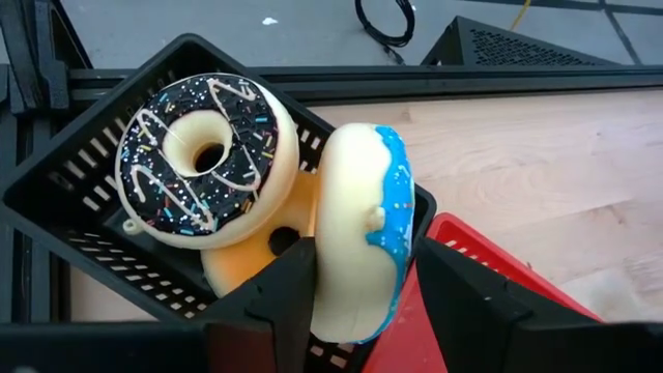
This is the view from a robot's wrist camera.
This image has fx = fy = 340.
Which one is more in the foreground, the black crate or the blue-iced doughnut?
The blue-iced doughnut is nearer.
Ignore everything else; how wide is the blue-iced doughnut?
Probably around 2.7 centimetres.
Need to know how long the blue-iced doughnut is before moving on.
My estimate is 6.9 centimetres.
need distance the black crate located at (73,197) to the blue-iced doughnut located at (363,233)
Approximately 14.1 centimetres.
